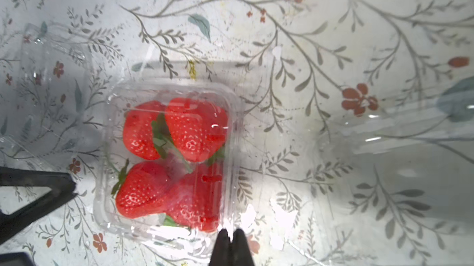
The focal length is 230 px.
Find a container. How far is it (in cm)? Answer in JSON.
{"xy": [175, 120], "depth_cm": 14.2}
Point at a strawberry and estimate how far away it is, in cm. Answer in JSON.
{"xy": [195, 119], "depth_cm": 13.8}
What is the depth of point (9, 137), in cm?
27.1
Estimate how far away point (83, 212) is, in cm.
22.5
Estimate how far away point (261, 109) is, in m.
0.158
